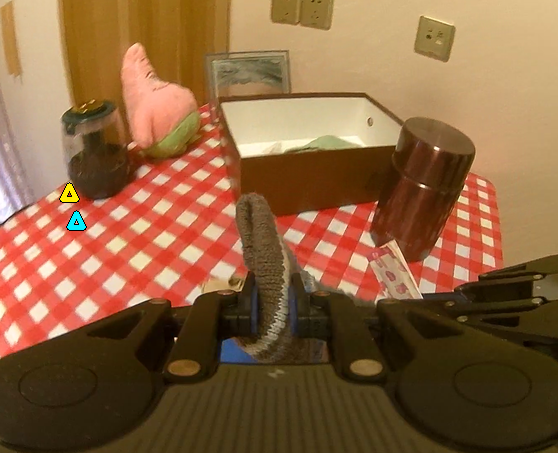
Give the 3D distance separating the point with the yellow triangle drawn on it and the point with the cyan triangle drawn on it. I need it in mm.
Best guess: 96 mm.
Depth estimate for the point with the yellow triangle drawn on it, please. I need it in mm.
Depth: 505 mm.
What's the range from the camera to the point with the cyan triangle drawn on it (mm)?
Somewhere near 455 mm.
